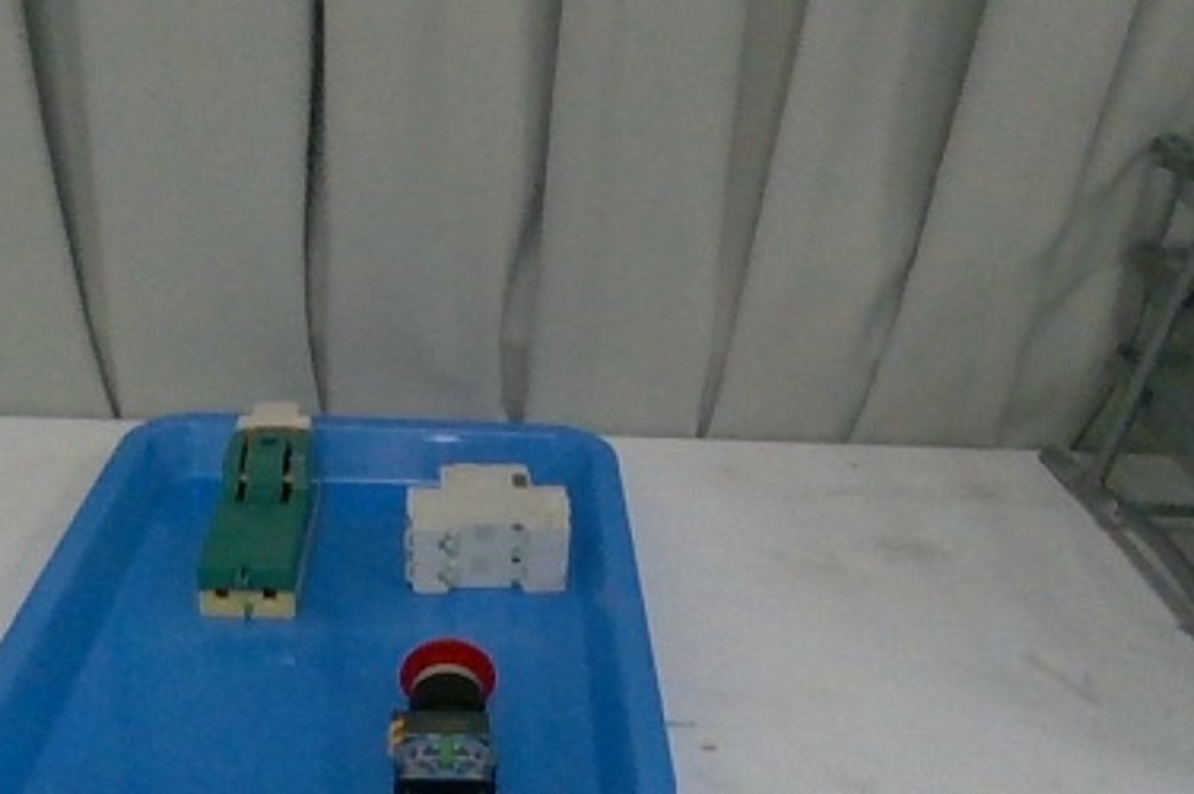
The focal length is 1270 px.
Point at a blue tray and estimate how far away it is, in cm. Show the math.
Position in the image: (192, 732)
Endpoints: (14, 625), (649, 652)
Size in the image = sqrt((649 - 14)^2 + (652 - 625)^2) = 636 px
Real size: about 25.9 cm
Depth = focal length * real size / size in the image = 1270 * 25.9 / 636 = 51.7 cm
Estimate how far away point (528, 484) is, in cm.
62.3
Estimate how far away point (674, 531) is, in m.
0.662
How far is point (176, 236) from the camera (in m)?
0.661
